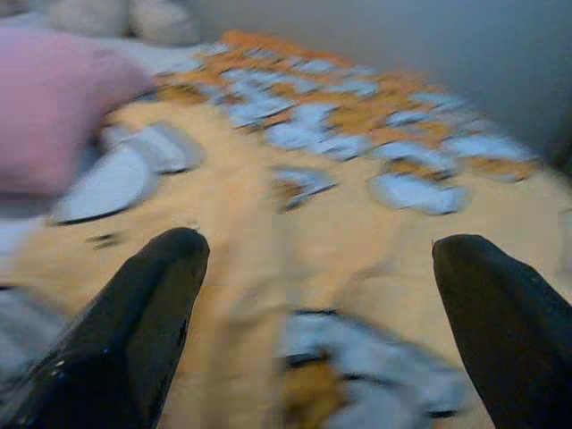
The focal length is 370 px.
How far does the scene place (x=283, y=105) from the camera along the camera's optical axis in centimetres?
83.5

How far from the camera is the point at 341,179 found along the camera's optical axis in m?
0.530

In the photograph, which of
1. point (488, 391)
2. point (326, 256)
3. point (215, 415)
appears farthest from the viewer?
point (326, 256)

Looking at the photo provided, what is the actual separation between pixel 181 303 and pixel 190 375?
23.5cm

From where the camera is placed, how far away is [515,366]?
0.068 m

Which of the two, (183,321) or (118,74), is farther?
(118,74)

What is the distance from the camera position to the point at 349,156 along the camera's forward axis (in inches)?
23.78

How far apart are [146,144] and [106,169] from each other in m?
0.052

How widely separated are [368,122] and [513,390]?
793mm

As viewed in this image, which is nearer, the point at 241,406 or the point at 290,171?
the point at 241,406

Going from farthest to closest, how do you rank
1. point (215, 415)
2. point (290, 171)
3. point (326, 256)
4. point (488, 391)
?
point (290, 171) → point (326, 256) → point (215, 415) → point (488, 391)

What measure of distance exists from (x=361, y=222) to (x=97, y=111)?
393mm

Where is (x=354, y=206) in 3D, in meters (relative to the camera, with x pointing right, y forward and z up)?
(0.085, 0.469, 0.014)

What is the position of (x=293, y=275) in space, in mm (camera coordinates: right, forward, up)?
(5, 349, -56)

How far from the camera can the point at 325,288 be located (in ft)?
1.120

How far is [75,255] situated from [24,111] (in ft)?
0.595

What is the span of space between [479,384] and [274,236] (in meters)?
0.296

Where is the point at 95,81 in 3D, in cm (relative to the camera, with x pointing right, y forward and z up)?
(-27.4, 51.4, 19.3)

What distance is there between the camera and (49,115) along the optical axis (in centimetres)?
41.1

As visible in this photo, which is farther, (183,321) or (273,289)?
(273,289)

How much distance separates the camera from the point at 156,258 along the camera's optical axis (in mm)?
79

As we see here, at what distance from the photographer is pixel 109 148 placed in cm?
42.1

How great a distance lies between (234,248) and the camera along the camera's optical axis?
320 millimetres
